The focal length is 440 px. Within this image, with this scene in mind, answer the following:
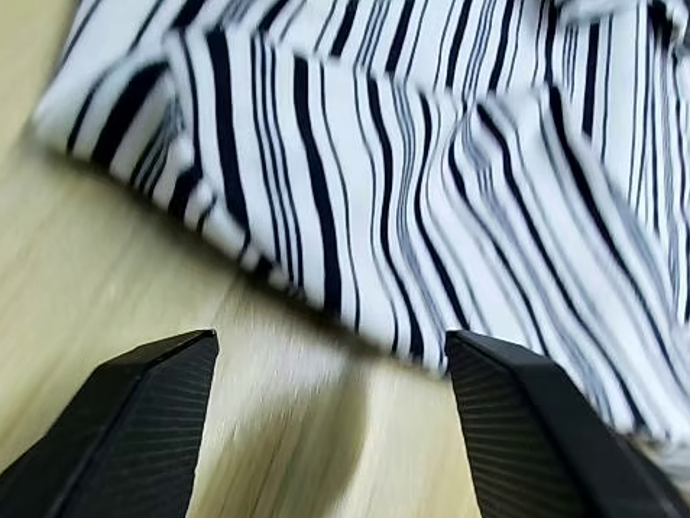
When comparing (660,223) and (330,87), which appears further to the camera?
(660,223)

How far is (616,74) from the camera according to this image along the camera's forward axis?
185 millimetres

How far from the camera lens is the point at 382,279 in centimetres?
11.7

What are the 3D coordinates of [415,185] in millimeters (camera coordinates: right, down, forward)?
(20, -20, 129)

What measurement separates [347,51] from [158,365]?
10.2 centimetres

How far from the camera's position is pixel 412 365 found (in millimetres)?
119

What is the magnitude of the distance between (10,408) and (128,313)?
0.028 m

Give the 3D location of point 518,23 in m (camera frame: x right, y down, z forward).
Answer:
(0.064, -0.086, 0.175)

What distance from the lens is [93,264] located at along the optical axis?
0.096 m

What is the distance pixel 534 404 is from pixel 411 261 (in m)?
0.066

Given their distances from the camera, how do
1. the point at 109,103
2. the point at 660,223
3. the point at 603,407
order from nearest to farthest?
the point at 109,103 → the point at 603,407 → the point at 660,223

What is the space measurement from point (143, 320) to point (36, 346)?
20 mm

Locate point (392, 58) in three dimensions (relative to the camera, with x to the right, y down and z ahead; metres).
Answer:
(0.014, -0.059, 0.141)

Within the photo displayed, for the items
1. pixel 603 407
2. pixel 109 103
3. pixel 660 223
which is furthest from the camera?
pixel 660 223

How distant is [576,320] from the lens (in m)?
0.137

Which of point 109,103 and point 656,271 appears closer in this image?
point 109,103

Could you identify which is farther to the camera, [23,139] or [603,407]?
[603,407]

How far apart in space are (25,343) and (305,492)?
0.069 metres

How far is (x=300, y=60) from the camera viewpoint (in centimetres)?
12.3

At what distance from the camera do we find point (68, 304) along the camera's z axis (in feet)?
0.301

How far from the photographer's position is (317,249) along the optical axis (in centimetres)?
11.0

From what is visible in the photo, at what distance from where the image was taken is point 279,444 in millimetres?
102

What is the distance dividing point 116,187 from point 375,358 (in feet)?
0.245
